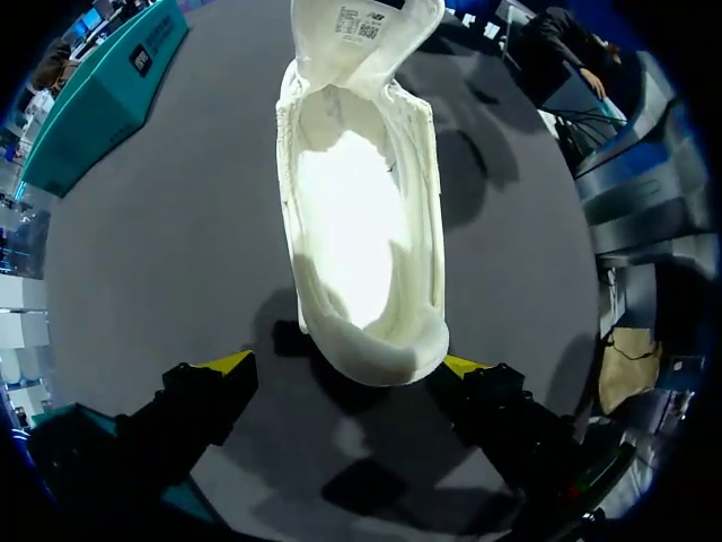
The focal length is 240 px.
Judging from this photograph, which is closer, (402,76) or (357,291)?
(357,291)

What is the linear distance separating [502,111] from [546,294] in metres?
0.247

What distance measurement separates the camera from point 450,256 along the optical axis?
19.9 cm

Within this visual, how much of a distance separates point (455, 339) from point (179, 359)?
0.852 ft

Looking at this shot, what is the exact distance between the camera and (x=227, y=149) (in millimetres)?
197

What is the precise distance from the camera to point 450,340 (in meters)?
0.192

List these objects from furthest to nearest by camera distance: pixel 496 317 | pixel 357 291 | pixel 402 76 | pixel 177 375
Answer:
1. pixel 402 76
2. pixel 496 317
3. pixel 357 291
4. pixel 177 375

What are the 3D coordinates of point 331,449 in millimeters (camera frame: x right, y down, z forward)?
(-21, 166, 175)

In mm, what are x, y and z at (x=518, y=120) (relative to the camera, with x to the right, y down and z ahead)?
(233, -213, 227)

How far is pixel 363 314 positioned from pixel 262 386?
11.0 cm

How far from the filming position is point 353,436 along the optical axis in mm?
178

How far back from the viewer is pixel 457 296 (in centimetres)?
19.6

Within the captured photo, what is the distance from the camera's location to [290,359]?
0.183 m

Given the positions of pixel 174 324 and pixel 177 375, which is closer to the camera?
pixel 177 375

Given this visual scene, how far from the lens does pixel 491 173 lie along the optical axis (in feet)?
0.694

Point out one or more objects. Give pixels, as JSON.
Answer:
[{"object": "white shoe", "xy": [355, 203]}]

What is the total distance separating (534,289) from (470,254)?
0.092m

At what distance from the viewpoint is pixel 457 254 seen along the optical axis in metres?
0.200
